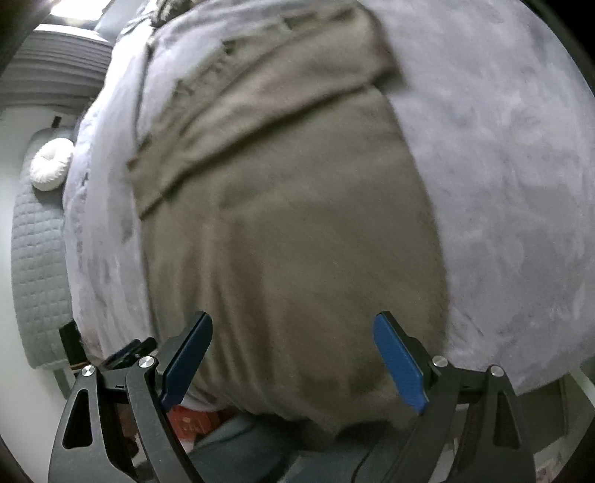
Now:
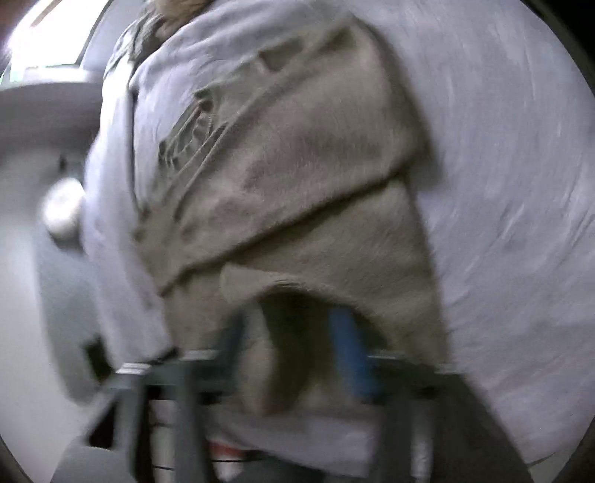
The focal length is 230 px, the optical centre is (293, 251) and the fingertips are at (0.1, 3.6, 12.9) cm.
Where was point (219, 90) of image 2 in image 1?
[244, 41]
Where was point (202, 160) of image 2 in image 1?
[218, 86]
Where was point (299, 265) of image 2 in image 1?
[293, 144]
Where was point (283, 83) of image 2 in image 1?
[299, 36]
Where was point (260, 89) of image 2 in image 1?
[280, 40]
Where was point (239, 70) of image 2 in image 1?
[265, 29]
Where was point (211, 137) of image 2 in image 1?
[229, 70]
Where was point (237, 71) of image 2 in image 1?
[263, 29]
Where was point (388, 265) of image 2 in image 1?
[368, 136]
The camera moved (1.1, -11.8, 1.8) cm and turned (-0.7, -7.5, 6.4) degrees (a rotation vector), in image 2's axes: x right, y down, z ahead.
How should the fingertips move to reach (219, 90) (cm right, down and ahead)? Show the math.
In image 1: (244, 41)
Lens distortion: too large to triangulate
Depth by eye ≈ 21.8 cm
Right of the camera ≈ -9.0 cm
Down from the camera ≈ -19.6 cm
Offset = (right, down, depth) − fingertips = (-9.0, -19.6, 21.8) − (0.1, 3.6, 12.9) = (-9.1, -23.2, 8.9) cm
Between the fingers? no
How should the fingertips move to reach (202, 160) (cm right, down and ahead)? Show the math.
In image 1: (218, 86)
Lens distortion: too large to triangulate
Depth by eye ≈ 25.3 cm
Right of the camera ≈ -11.3 cm
Down from the camera ≈ -11.3 cm
Offset = (right, down, depth) − fingertips = (-11.3, -11.3, 25.3) − (0.1, 3.6, 12.9) = (-11.4, -14.9, 12.4) cm
Between the fingers? no
